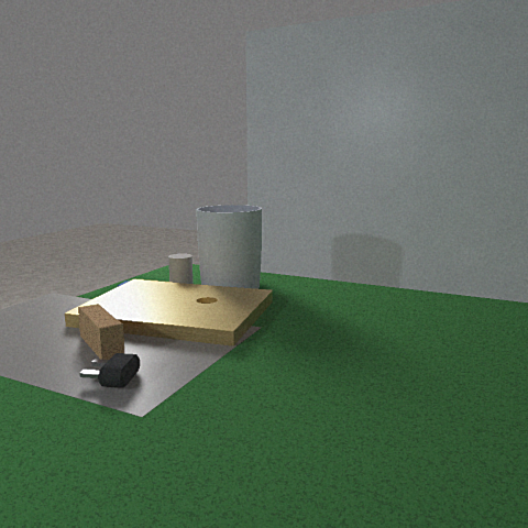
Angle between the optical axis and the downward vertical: 77 degrees
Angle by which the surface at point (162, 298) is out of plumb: 90 degrees
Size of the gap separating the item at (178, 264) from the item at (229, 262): 10 mm
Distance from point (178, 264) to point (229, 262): 77 mm
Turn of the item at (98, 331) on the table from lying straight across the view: 55 degrees
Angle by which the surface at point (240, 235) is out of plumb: 1 degree
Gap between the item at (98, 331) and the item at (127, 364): 17 mm
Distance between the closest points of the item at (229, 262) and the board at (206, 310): 10 mm
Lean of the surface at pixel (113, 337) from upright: 0 degrees
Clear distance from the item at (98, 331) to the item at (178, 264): 173 mm
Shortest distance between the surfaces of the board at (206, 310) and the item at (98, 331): 5 mm
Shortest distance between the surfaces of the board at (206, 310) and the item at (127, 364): 74 mm
